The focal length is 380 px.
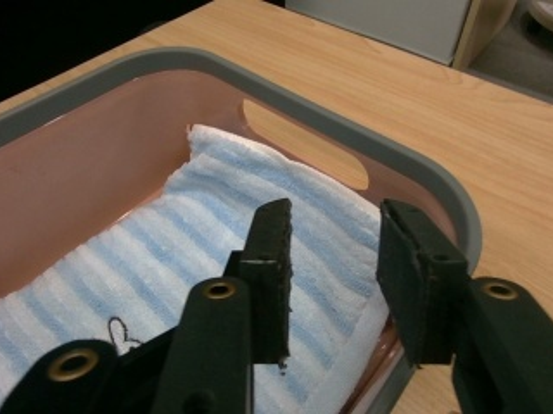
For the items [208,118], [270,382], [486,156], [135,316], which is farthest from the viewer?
[486,156]

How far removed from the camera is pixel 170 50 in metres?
0.202

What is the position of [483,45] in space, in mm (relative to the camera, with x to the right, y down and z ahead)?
(789, -618, 1373)

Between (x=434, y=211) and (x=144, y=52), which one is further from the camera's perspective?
(x=144, y=52)

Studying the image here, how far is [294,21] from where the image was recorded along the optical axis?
1.332ft

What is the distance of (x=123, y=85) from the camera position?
0.203 m

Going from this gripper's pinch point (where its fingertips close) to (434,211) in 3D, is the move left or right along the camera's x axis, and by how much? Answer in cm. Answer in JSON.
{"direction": "right", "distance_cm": 4.4}

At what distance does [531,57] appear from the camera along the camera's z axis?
4.411 feet

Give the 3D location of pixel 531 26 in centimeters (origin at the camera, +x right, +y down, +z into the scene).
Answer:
(106.3, -75.5, 148.2)

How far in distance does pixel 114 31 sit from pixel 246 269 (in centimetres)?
120.7

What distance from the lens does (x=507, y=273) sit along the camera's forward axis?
0.669ft

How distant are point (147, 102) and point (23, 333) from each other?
137 millimetres

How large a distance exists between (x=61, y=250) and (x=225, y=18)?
31.1 centimetres

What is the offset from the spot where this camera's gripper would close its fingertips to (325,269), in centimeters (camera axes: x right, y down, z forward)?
(0.8, 2.5, 7.4)

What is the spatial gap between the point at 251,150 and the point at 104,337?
120 millimetres

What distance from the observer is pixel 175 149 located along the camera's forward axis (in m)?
0.247

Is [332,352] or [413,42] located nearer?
[332,352]

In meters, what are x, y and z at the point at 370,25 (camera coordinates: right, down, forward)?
(0.338, -0.653, 1.317)

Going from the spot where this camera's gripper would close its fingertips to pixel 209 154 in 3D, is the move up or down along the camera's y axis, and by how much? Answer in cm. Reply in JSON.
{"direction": "up", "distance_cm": 3.6}

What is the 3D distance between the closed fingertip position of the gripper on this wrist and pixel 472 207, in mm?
53

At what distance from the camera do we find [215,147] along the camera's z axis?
21.0 centimetres

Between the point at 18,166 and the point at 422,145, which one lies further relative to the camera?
the point at 422,145

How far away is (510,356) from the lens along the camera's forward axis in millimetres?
50

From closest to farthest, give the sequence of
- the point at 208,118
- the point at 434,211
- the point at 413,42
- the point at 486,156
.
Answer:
the point at 434,211 < the point at 208,118 < the point at 486,156 < the point at 413,42

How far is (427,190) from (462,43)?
128.9cm

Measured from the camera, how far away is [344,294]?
180 millimetres

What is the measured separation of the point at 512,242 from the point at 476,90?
15.8 cm
